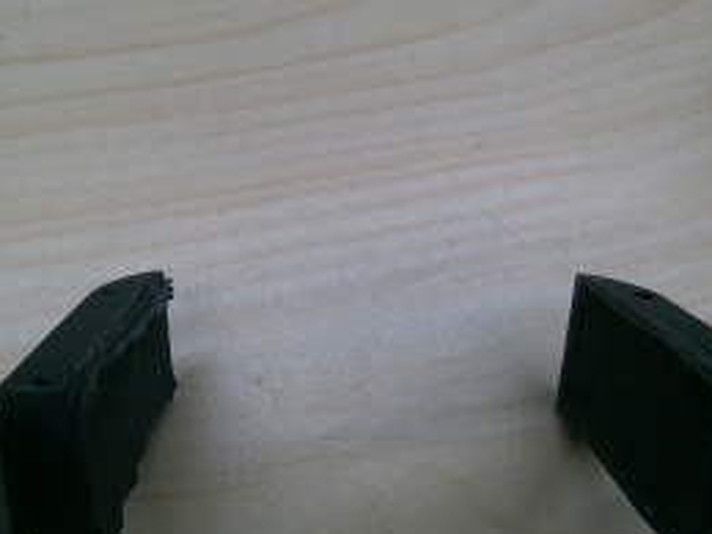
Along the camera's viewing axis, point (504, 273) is 0.12 metres out.
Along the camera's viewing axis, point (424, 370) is 0.11 metres out.
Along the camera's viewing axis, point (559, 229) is 0.13 metres out.
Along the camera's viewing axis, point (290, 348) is 0.11 metres out.
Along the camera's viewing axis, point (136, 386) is 0.08 metres out.
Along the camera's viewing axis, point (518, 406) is 0.11 metres out.
